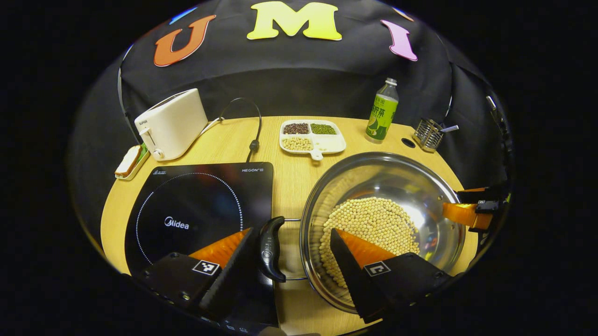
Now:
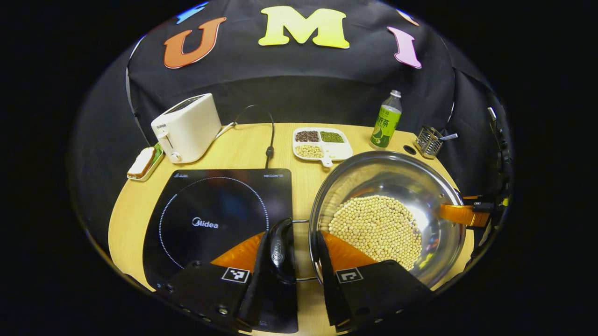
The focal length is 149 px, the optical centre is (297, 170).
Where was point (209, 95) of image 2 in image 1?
[194, 90]
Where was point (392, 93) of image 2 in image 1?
[387, 81]
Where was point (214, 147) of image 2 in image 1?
[198, 143]
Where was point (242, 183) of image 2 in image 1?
[217, 178]
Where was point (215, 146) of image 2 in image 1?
[199, 142]
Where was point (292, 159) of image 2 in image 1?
[278, 152]
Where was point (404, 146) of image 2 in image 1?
[402, 139]
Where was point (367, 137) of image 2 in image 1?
[362, 129]
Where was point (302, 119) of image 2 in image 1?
[292, 112]
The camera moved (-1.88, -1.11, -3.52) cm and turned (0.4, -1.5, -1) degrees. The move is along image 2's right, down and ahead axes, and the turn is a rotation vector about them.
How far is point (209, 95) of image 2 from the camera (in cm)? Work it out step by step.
Match in image 1: (194, 90)
Lens distortion: too large to triangulate
Depth ≈ 34.2 cm
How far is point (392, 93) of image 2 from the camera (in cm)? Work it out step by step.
Match in image 1: (387, 81)
Lens distortion: too large to triangulate
Depth ≈ 26.7 cm
